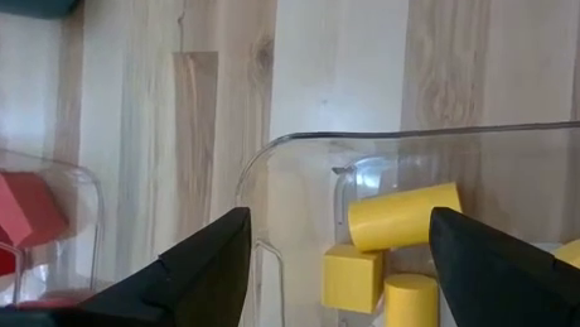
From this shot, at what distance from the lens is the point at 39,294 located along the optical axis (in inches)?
14.48

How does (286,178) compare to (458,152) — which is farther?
(286,178)

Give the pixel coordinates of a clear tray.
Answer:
(499, 143)

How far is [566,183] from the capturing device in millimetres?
219

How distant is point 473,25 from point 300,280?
19.4 centimetres

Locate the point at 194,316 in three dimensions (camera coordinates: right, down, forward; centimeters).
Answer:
(-1.6, 2.5, 6.8)

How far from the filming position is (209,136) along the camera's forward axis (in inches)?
11.79

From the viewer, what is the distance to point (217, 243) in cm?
8.4

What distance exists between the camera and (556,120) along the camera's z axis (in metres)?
0.219

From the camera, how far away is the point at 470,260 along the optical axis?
80mm

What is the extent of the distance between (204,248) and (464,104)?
20.2 cm

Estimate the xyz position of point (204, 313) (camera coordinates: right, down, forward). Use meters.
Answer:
(-0.015, 0.027, 0.073)

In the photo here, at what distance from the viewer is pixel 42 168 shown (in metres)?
0.360

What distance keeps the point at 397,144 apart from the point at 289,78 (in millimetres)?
85

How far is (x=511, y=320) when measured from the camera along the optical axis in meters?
0.068

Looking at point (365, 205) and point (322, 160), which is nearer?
point (365, 205)

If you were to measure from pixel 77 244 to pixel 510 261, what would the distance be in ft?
1.170

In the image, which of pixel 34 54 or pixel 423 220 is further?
pixel 34 54
